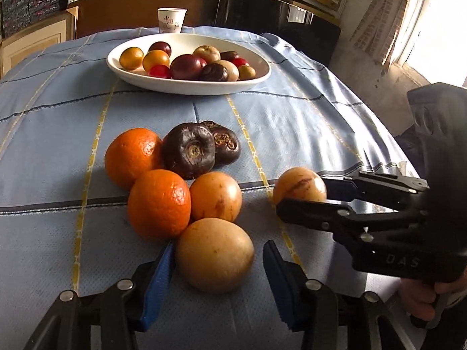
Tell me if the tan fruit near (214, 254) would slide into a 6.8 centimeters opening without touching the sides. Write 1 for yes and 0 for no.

1

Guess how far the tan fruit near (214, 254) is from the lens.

10.3 centimeters

